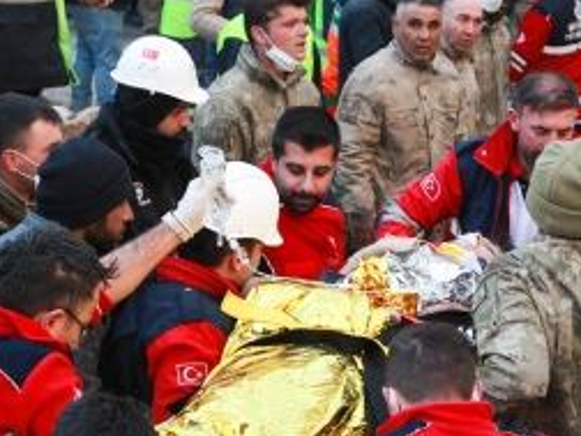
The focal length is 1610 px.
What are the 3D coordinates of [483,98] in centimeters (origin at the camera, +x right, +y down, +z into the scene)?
(100, -62, 830)

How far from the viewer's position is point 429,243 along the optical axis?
5384 millimetres

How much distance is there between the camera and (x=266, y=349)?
170 inches

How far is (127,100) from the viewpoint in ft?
17.9

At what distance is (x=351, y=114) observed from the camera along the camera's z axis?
21.7 feet

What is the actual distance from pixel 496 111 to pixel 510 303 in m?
4.31

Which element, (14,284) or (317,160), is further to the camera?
(317,160)

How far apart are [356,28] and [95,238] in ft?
12.0

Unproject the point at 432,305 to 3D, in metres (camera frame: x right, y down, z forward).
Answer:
(0.43, 0.26, 4.84)

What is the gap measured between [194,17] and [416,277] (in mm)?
4445

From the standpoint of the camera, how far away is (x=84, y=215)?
453cm

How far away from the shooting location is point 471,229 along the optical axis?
578cm

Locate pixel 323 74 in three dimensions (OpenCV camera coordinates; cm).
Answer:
(18, -74, 835)

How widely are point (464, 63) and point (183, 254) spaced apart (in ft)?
9.54

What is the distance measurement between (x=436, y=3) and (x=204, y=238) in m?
2.48

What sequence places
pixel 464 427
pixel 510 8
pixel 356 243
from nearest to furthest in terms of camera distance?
pixel 464 427
pixel 356 243
pixel 510 8

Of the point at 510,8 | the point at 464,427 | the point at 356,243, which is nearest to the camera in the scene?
the point at 464,427

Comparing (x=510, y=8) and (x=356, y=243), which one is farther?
(x=510, y=8)

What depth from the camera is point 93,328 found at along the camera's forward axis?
460 centimetres

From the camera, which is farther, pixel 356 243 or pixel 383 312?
pixel 356 243

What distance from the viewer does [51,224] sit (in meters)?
4.47

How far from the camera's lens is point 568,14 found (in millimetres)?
8691

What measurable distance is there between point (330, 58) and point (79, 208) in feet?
12.8
